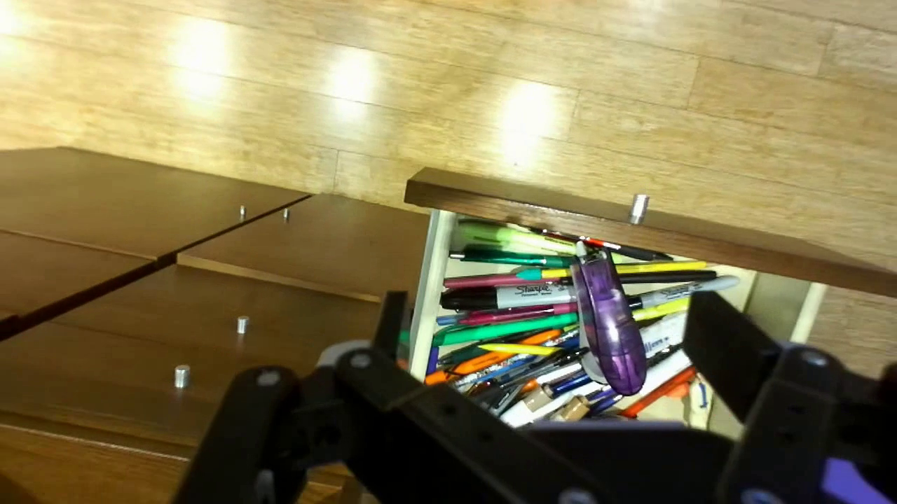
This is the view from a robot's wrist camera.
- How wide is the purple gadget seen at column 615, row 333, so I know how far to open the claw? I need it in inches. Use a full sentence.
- To fit around the purple gadget seen at column 615, row 333, the fingers should spread 1.7 in.
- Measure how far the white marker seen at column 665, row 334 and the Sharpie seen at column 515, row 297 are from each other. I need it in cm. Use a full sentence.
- The Sharpie seen at column 515, row 297 lies at a distance from the white marker seen at column 665, row 334 of about 13.6 cm.
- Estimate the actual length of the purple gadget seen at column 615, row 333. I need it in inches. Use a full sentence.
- The maximum extent of the purple gadget seen at column 615, row 333 is roughly 4.6 in.
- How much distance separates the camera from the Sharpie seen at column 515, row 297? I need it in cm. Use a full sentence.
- Looking through the camera, the Sharpie seen at column 515, row 297 is about 45.9 cm away.
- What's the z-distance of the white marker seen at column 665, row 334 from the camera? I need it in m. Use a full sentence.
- Relative to the camera, the white marker seen at column 665, row 334 sits at a depth of 0.455 m.
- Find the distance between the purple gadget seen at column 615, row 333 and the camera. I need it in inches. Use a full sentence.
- The purple gadget seen at column 615, row 333 has a depth from the camera of 16.0 in.
